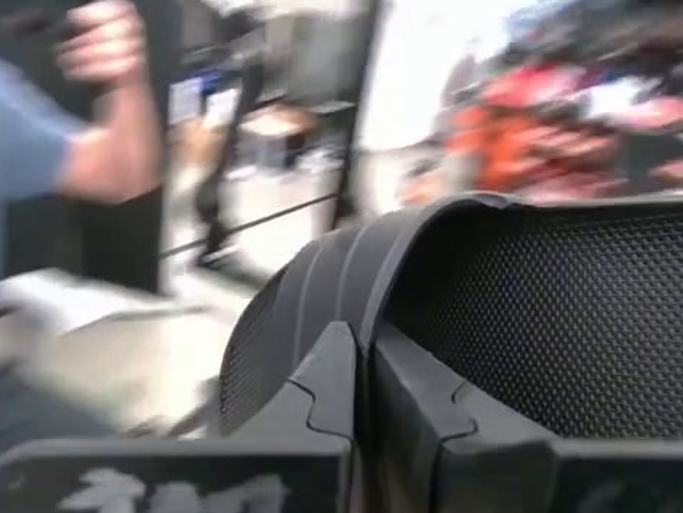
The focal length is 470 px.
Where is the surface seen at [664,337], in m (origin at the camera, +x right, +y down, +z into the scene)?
(0.083, 0.021, 0.127)

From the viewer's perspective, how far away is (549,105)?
7.449 feet

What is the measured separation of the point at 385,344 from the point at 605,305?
73mm

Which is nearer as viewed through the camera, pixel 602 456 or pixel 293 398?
pixel 602 456

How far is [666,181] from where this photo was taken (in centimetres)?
199.1

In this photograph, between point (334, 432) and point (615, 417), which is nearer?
point (334, 432)

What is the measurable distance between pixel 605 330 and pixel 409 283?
53 millimetres

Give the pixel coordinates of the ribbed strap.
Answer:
(310, 311)

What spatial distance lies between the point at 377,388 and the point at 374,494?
0.068ft

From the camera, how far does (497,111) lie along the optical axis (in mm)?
2444

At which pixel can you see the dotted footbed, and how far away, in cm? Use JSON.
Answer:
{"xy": [603, 316], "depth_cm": 13.1}

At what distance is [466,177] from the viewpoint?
2.568 m

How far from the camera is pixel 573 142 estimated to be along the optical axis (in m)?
2.230

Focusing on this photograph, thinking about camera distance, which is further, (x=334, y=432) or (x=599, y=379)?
(x=599, y=379)

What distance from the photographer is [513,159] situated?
2.402 meters

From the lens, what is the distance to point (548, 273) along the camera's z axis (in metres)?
0.136

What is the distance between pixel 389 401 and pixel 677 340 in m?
0.089

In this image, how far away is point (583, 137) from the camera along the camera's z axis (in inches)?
86.71

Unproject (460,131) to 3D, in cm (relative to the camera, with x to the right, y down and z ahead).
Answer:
(62.9, -66.1, 257.8)
